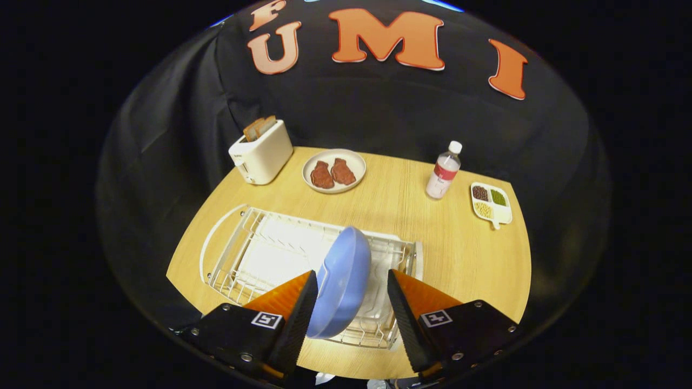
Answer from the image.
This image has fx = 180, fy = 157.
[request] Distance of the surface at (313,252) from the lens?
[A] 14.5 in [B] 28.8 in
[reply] [A] 14.5 in
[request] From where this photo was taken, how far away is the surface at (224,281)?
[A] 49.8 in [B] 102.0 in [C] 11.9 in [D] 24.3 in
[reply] [C] 11.9 in
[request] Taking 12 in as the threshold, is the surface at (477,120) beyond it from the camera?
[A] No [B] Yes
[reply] [B] Yes
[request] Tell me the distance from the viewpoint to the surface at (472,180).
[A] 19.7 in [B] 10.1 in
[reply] [A] 19.7 in
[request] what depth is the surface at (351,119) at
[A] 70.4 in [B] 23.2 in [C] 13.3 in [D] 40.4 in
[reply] [B] 23.2 in
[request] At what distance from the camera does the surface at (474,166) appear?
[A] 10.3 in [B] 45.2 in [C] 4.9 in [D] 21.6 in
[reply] [D] 21.6 in
